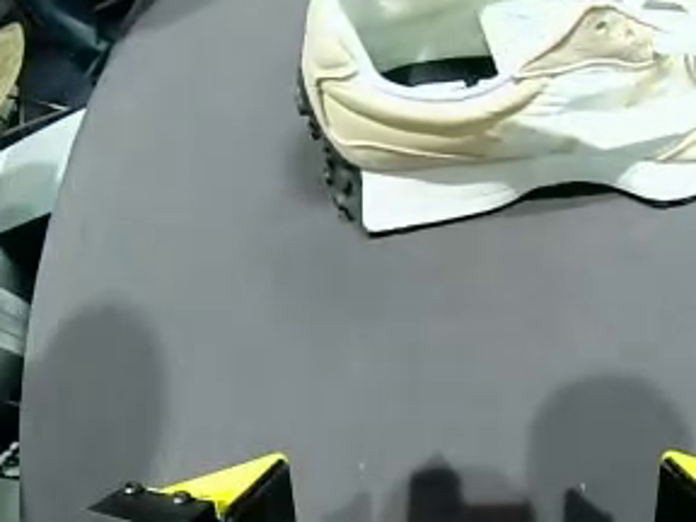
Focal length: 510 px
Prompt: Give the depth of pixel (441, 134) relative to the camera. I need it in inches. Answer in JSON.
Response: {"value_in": 7.8}

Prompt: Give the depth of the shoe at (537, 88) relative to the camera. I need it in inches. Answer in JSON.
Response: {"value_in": 7.0}

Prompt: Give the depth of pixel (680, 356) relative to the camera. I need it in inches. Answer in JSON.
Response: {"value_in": 7.7}

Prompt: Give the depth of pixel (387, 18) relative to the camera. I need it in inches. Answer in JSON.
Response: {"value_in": 9.0}

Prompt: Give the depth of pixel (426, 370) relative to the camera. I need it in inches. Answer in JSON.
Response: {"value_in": 9.1}

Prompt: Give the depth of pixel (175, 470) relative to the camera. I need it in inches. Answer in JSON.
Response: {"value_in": 9.8}

